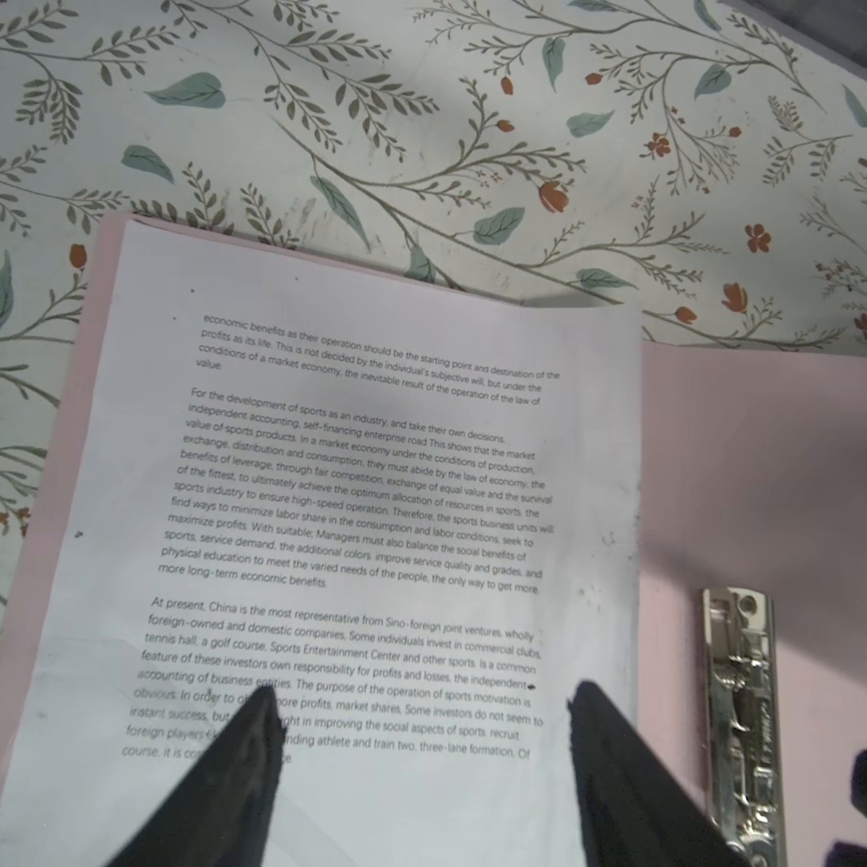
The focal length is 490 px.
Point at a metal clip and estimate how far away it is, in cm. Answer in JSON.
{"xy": [738, 621], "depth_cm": 20.7}
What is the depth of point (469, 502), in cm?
20.2
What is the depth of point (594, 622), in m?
0.197
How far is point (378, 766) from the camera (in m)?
0.174
